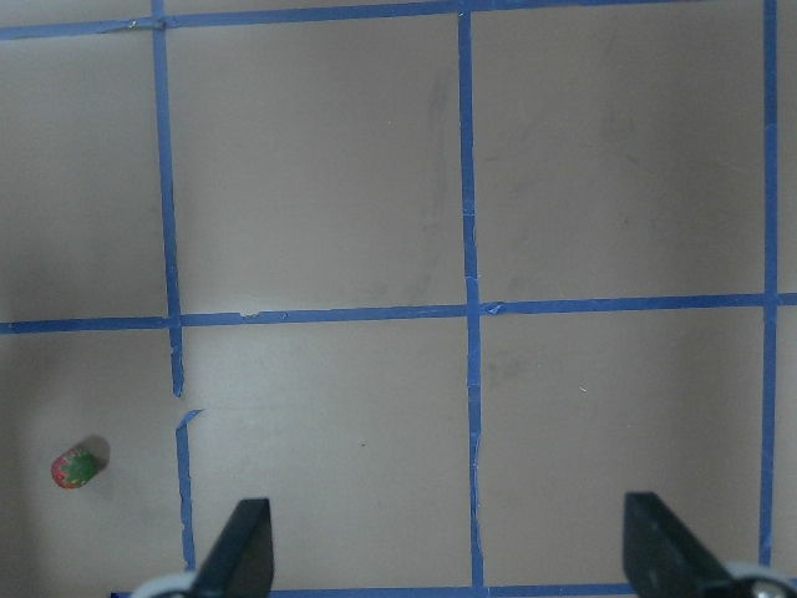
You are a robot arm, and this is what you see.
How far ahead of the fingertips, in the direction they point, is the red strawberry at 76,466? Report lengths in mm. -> 297mm
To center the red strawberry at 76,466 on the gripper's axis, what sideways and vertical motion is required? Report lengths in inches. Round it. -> left by 11in, down by 4in
